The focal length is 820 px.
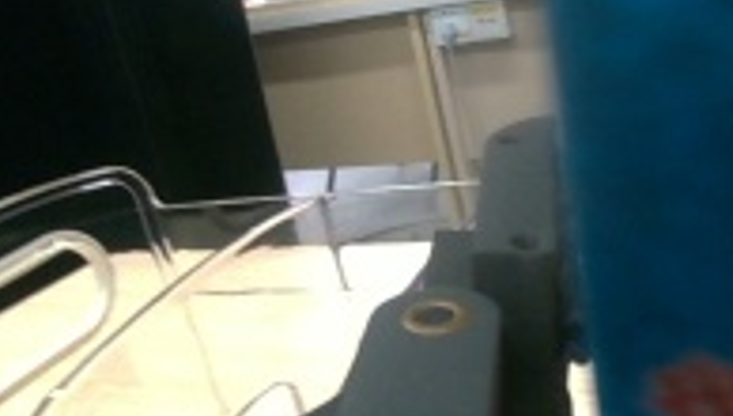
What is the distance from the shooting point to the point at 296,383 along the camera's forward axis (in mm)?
300

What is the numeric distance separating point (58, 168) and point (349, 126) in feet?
1.91

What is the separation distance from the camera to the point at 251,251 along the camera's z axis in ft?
0.97

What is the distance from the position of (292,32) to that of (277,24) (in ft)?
0.12

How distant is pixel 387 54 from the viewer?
1.74 metres

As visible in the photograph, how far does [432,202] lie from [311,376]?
2.89 inches

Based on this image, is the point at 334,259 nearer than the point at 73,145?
Yes

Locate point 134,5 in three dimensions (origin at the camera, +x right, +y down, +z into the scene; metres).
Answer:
(-0.395, -0.355, 1.505)

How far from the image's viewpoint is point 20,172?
59.95 inches

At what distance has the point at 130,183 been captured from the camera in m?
0.34

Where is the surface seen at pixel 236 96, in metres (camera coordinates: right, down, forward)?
(-0.225, -0.202, 1.529)

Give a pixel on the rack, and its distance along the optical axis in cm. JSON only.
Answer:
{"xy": [17, 315], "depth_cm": 64.7}

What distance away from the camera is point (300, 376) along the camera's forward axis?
30.1 centimetres

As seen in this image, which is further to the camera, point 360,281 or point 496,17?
point 496,17

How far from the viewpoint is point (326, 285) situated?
0.31 meters

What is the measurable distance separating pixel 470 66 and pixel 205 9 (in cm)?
51.3

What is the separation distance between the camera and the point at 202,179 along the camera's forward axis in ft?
5.16

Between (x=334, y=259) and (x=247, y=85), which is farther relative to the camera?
(x=247, y=85)
